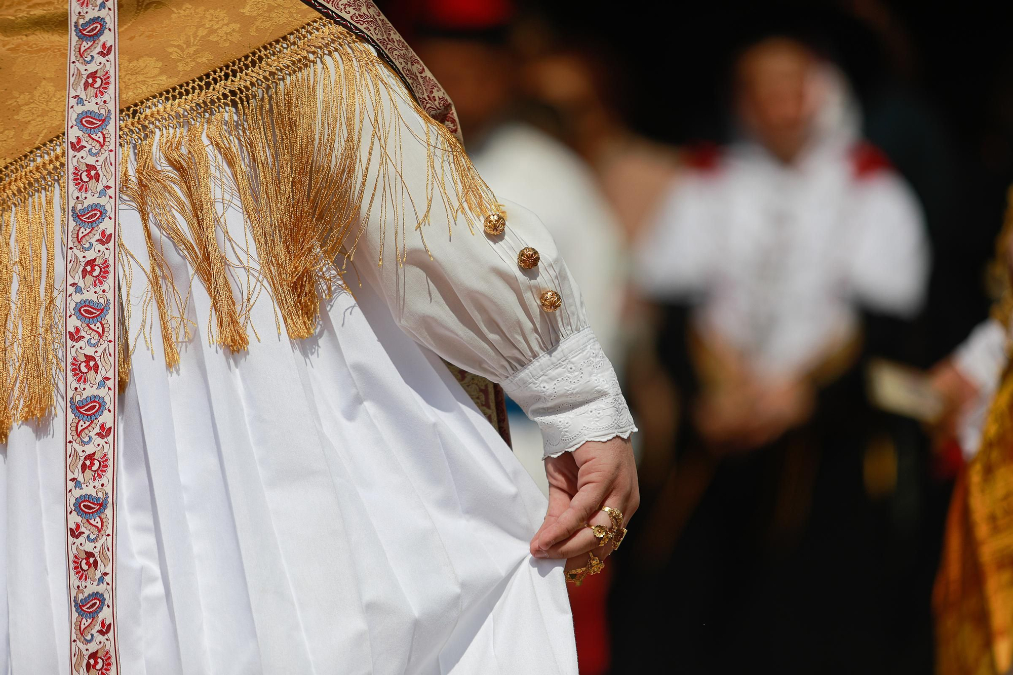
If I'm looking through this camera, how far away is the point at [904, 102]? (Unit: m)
2.80 m
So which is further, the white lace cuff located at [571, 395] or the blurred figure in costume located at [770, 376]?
the blurred figure in costume
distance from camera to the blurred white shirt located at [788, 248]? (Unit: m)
2.73 m
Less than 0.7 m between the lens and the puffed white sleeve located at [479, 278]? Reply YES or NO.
NO
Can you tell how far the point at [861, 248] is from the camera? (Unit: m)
2.73 m
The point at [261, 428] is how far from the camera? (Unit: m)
1.31 m
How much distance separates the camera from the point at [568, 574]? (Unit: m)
1.40 m
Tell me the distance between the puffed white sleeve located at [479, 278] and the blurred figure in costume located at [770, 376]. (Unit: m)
1.48 m
